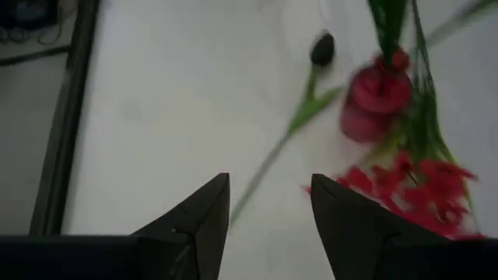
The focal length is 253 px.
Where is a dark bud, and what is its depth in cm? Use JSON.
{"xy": [323, 48], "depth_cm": 34.1}
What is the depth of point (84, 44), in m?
0.476
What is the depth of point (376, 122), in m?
0.266
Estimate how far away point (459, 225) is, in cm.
24.2
